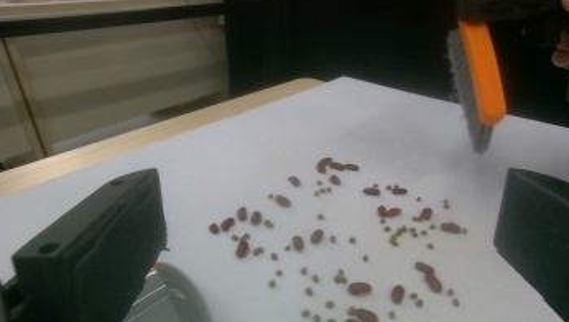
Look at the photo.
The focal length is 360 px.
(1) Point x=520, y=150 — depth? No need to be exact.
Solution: 44 cm.
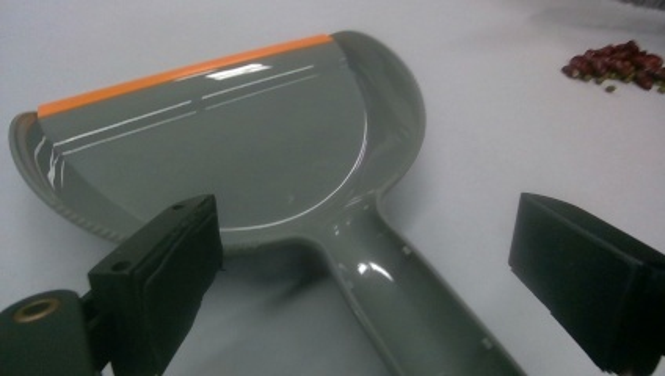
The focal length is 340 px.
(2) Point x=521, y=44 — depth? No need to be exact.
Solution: 26 cm.
